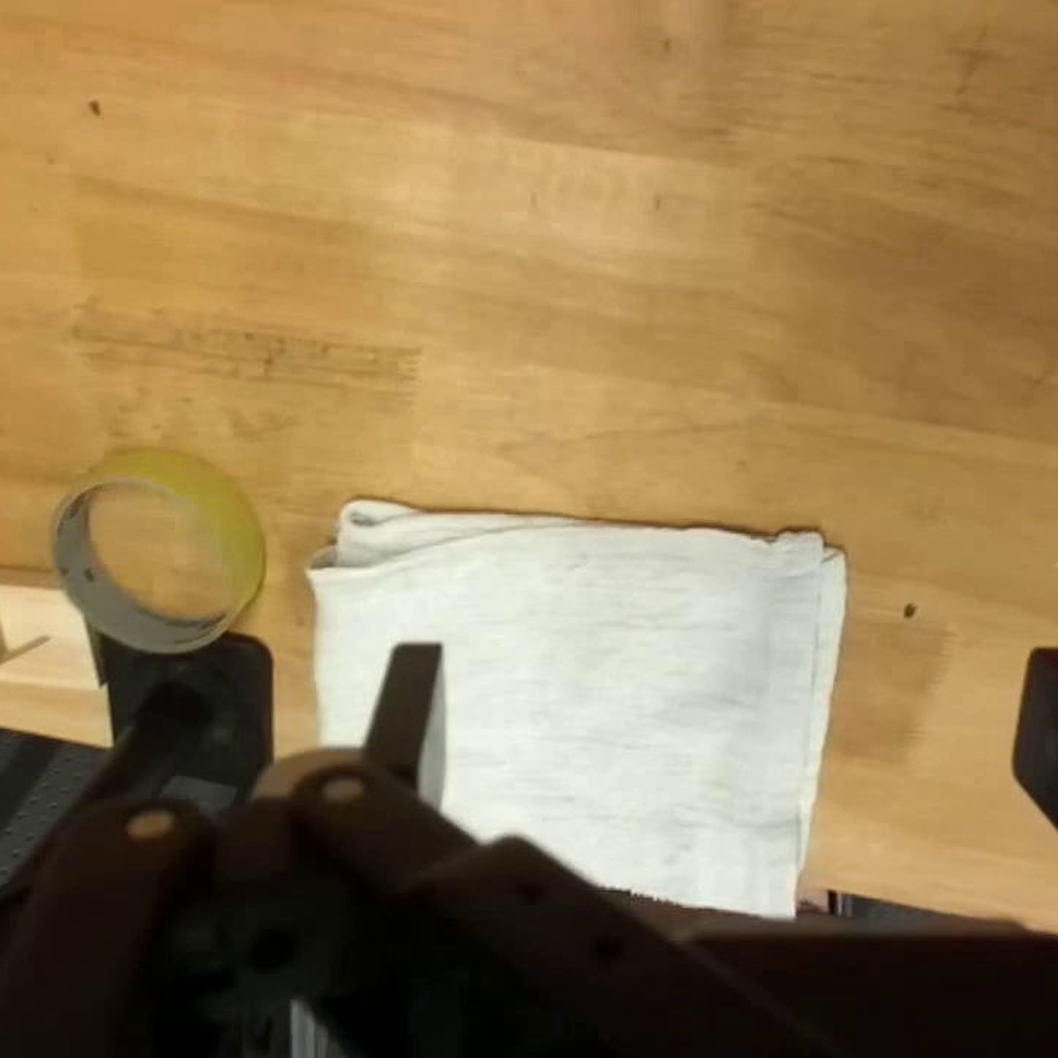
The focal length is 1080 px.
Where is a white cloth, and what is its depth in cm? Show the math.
Location: (641, 641)
Opposite edges: (317, 680), (826, 727)
Size in pixels = sqrt((826 - 317)^2 + (727 - 680)^2) = 511 px
Real size: about 21.2 cm
Depth = focal length * real size / size in pixels = 1080 * 21.2 / 511 = 44.8 cm
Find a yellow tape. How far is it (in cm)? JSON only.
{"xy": [165, 472], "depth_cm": 42.2}
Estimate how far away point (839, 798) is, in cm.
46.1
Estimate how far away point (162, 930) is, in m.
0.10
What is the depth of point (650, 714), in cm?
44.6
